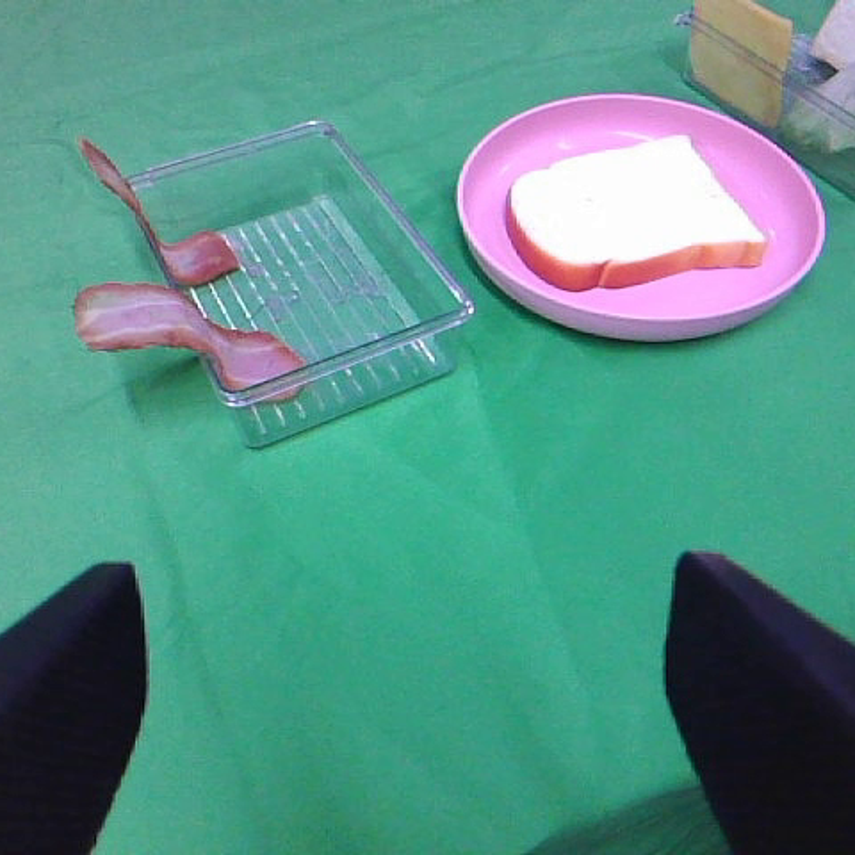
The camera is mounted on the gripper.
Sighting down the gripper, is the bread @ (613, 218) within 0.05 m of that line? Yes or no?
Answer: No.
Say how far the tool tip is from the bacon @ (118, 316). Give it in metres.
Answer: 0.320 m.
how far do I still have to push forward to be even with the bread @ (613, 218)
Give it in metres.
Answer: 0.410 m.
